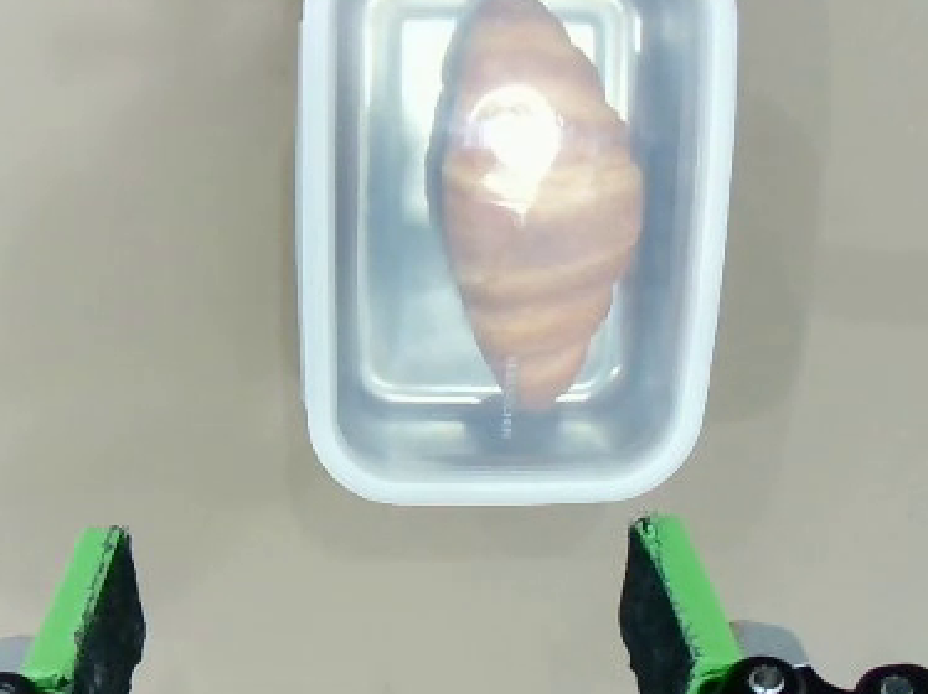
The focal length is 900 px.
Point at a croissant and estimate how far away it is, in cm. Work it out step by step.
Location: (537, 192)
Edges: (440, 220), (637, 167)
Apparent size = √((637 − 440)² + (220 − 167)²) = 204 px
Actual size ≈ 6.8 cm
Depth = focal length × actual size ÷ apparent size = 900 × 6.8 ÷ 204 = 30.0 cm
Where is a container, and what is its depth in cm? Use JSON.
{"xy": [415, 422], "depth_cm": 35.1}
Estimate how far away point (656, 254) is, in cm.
31.4
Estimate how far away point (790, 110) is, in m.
0.313
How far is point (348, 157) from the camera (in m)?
0.316
